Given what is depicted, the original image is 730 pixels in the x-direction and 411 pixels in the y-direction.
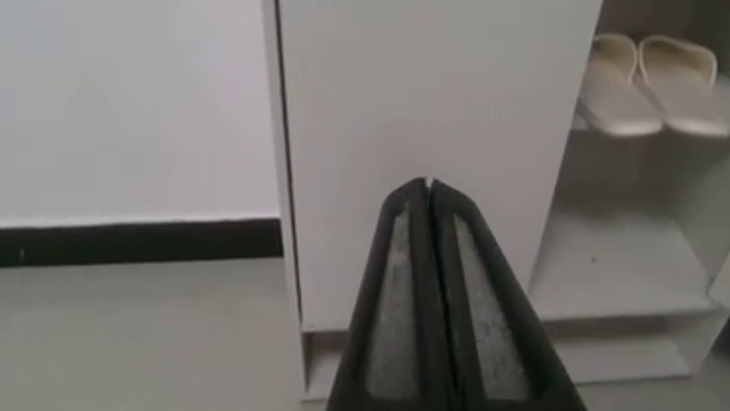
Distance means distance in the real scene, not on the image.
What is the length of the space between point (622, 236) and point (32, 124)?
730 mm

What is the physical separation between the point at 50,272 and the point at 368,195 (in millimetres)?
568

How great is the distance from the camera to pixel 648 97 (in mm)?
641

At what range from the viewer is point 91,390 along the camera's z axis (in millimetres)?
776

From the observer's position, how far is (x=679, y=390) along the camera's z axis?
79.3 cm

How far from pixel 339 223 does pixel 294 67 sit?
155mm

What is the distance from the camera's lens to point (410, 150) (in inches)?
21.03

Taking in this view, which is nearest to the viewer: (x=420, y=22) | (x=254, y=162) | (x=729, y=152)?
(x=420, y=22)

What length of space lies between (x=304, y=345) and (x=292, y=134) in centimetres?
27.9

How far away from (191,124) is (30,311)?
33.6 centimetres

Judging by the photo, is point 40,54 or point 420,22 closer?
point 420,22

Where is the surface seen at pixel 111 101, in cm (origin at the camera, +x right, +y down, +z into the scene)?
(-30.2, -12.3, 77.8)

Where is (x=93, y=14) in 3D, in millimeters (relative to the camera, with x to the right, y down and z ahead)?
(-295, -206, 713)

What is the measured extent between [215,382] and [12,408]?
23.5cm

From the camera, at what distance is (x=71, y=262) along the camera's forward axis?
2.974 ft

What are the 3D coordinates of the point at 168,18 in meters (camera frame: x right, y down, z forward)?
(-0.216, -0.205, 0.721)

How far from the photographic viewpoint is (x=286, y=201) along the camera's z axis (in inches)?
21.51

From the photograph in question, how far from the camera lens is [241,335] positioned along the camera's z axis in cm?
83.5

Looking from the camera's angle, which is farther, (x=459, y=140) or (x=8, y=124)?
(x=8, y=124)

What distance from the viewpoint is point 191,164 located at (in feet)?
2.756

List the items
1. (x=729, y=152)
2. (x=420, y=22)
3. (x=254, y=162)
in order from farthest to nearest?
(x=254, y=162), (x=729, y=152), (x=420, y=22)

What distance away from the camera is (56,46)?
2.397 ft
